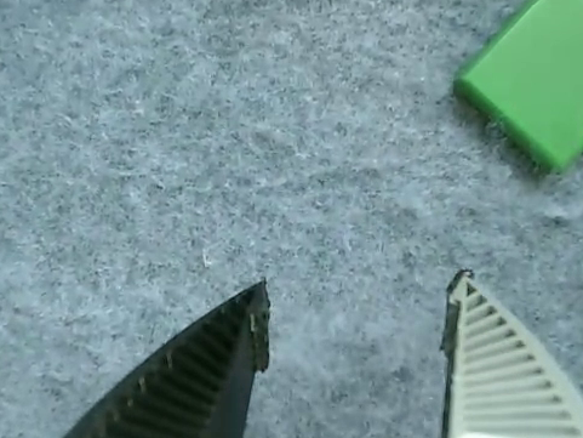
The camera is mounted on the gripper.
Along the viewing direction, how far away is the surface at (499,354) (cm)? 9.8 centimetres.
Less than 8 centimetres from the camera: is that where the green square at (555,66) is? No.
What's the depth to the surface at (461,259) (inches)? 5.8 inches.
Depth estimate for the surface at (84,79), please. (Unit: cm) 14.8 centimetres.
